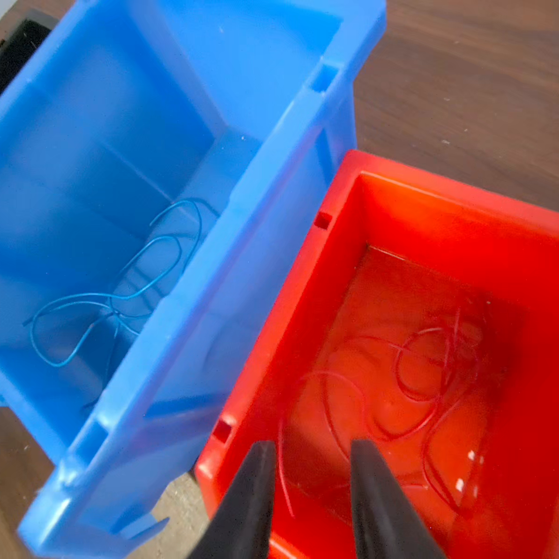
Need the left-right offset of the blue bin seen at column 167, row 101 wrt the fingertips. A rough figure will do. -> left 0.09 meters
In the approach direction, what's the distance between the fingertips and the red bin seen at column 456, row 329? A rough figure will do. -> about 0.09 meters
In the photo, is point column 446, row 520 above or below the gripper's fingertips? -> below
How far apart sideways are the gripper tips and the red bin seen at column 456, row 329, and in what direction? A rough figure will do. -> right 0.09 meters
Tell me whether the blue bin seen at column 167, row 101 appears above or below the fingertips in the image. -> above
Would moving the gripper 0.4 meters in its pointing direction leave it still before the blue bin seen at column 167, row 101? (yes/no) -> no
